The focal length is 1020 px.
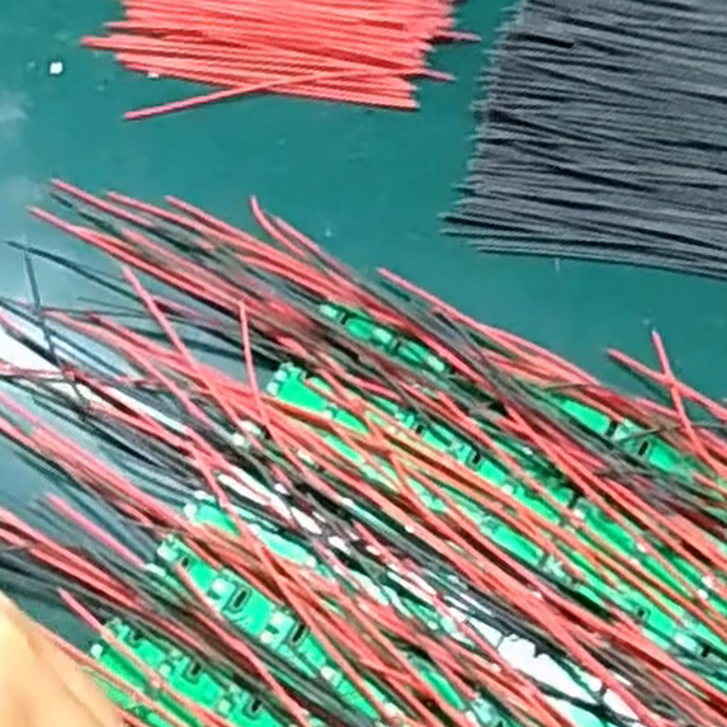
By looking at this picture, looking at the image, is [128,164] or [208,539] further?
[128,164]

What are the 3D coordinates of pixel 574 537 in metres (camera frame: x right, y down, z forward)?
(0.062, 0.052, 0.301)

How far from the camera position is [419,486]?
1.017ft

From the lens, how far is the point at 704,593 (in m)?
0.292

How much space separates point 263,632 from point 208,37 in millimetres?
233

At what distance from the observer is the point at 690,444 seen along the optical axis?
310 mm

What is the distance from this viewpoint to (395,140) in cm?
37.8

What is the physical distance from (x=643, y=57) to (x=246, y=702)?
26.6cm

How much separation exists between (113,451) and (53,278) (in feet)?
0.232

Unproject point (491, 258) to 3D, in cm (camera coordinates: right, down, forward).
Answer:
(4.4, -3.6, 35.6)

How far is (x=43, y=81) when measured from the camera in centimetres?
39.3

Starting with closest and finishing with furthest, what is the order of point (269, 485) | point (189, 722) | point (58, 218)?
point (189, 722)
point (269, 485)
point (58, 218)

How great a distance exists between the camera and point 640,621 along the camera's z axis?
0.949 feet

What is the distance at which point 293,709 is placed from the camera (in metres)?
0.280

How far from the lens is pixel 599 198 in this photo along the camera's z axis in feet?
1.182

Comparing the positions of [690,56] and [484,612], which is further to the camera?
[690,56]

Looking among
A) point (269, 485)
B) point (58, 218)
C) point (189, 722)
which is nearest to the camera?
point (189, 722)

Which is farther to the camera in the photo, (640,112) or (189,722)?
(640,112)

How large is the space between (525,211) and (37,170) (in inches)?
6.98

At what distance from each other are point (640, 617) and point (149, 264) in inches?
7.73

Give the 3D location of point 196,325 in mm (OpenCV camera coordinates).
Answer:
(-56, -13, 341)

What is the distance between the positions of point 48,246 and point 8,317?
3.0cm

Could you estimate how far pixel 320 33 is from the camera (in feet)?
1.296
